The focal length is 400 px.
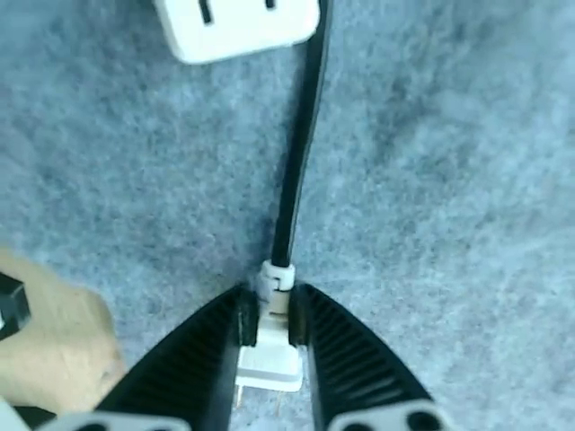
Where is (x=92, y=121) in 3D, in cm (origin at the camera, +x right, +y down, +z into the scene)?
(-5.0, -2.3, 10.0)

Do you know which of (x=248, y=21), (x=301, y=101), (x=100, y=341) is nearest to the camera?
(x=248, y=21)

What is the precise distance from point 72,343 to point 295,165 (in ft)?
0.288

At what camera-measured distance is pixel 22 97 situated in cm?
9.6

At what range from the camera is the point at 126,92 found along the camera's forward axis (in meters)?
0.098

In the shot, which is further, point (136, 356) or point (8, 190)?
point (136, 356)

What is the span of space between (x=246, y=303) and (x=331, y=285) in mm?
27

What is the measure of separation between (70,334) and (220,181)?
0.221 feet

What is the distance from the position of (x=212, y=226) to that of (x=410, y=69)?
0.066 m

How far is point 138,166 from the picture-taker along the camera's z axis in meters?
0.105

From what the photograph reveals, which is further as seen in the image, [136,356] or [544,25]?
[136,356]

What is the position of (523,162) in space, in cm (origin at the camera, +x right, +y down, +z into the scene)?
(6.3, -1.5, 11.3)

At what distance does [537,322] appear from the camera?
136mm

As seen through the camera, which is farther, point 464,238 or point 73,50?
point 464,238

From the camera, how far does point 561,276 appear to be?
129mm

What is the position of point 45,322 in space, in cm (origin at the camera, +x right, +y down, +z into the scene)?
(-7.5, 3.2, 12.1)

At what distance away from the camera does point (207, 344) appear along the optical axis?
0.097m

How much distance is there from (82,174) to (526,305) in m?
0.139

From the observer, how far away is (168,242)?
114 mm

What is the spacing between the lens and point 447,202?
4.55 inches

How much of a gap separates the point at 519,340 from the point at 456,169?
0.226ft

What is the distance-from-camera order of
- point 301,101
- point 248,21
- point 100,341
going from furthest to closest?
point 100,341
point 301,101
point 248,21

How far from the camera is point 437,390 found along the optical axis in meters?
0.144
